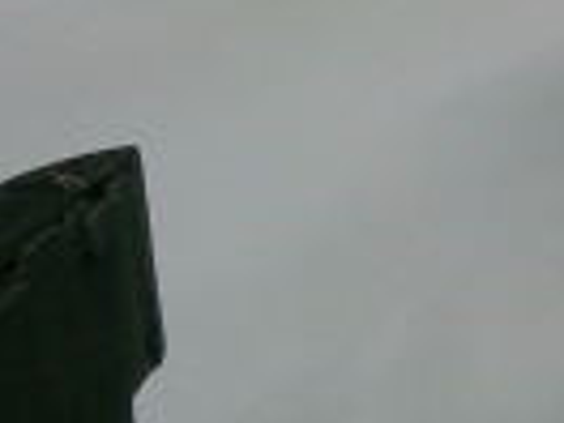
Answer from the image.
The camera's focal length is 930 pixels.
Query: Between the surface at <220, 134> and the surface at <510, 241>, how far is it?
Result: 9 centimetres
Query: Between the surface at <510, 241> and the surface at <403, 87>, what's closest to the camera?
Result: The surface at <510, 241>
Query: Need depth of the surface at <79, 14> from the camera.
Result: 32 centimetres
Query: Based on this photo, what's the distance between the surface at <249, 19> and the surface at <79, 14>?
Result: 5 centimetres
